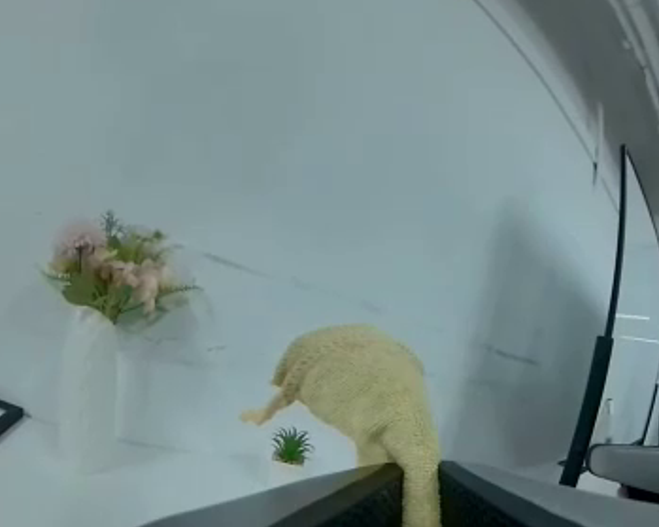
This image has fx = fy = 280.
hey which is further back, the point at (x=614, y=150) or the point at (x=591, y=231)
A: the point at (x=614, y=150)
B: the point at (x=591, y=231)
A
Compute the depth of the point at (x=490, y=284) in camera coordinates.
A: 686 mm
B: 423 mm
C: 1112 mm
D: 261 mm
A
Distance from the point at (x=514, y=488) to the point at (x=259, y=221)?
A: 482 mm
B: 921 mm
A
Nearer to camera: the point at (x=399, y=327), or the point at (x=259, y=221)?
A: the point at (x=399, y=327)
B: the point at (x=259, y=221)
B
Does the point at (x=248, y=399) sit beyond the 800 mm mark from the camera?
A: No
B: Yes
A
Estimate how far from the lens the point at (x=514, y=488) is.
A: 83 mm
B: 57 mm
B
